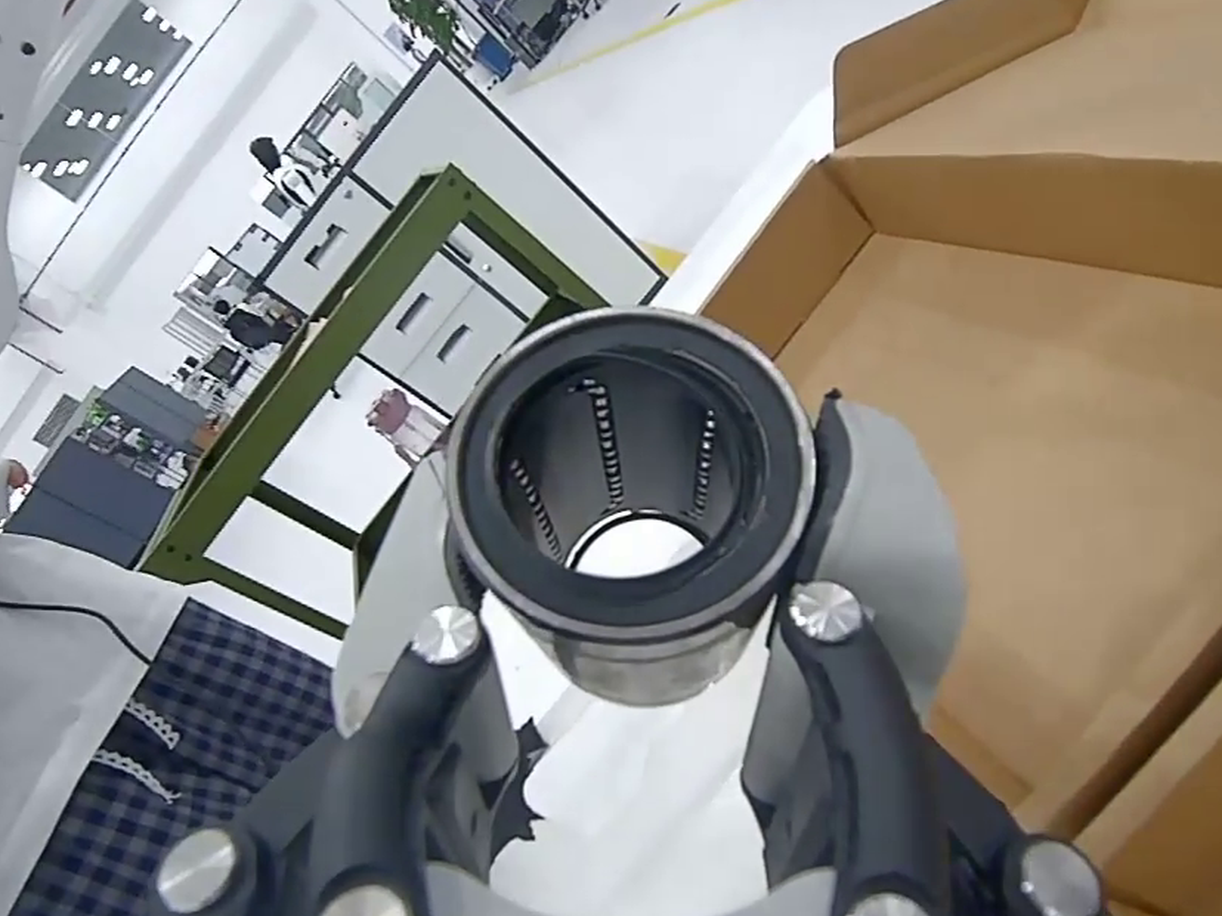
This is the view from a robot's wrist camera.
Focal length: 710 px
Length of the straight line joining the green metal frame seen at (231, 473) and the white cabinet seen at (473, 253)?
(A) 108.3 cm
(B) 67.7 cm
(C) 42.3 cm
A
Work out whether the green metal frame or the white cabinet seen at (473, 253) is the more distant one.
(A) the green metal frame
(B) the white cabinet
B
